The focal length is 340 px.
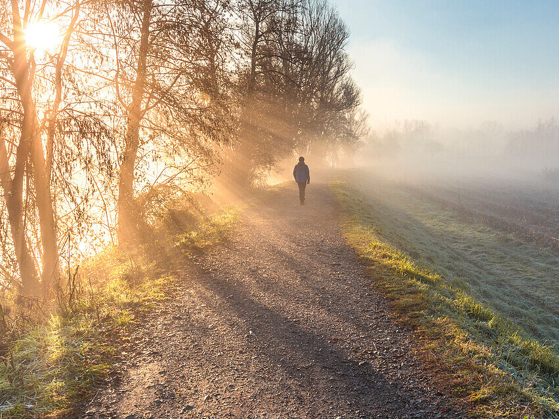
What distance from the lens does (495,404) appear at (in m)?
3.27

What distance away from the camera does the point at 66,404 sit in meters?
3.59

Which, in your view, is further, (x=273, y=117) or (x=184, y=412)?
(x=273, y=117)

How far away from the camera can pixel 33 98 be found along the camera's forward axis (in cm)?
675

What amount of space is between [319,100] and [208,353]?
25.9m

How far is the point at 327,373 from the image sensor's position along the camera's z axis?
4.02m

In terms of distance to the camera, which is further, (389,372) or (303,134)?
(303,134)

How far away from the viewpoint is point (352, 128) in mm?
47746

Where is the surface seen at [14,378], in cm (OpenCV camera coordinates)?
(-287, 184, 385)

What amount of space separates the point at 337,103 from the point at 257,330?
27811 mm

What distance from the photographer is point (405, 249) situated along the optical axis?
10.3m

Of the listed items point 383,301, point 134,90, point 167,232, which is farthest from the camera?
point 167,232

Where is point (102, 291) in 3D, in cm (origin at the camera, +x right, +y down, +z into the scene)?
(-336, 155, 662)

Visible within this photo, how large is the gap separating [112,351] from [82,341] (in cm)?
44

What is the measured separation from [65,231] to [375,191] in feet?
79.8

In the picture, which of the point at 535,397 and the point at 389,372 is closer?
the point at 535,397

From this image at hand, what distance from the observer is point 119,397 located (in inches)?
148

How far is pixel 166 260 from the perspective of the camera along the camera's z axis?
27.5 ft

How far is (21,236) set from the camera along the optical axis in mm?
7222

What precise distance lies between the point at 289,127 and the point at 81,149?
17548 millimetres

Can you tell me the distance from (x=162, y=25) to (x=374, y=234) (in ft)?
28.4

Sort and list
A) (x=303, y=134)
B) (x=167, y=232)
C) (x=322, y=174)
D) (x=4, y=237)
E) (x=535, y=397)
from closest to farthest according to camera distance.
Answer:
(x=535, y=397) < (x=4, y=237) < (x=167, y=232) < (x=303, y=134) < (x=322, y=174)

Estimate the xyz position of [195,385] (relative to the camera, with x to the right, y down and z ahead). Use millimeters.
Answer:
(-938, 1998, 3893)
